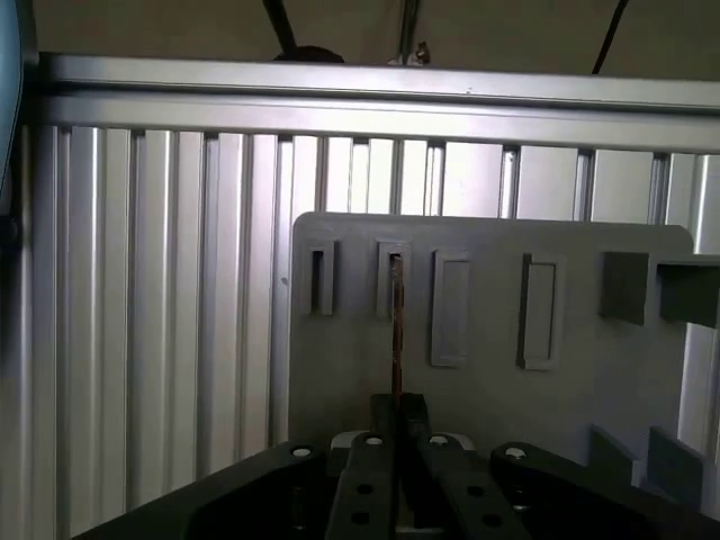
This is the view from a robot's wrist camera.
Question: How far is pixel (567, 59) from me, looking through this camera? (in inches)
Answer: 41.4

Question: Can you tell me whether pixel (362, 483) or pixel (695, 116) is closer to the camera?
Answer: pixel (362, 483)

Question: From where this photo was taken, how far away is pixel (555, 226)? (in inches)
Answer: 8.9

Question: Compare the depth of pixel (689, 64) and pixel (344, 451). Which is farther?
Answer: pixel (689, 64)

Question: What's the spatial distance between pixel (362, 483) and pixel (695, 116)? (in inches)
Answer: 10.1

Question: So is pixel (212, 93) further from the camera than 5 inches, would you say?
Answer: Yes.

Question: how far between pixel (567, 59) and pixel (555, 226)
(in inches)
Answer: 40.8

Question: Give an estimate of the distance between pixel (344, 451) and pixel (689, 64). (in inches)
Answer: 52.5

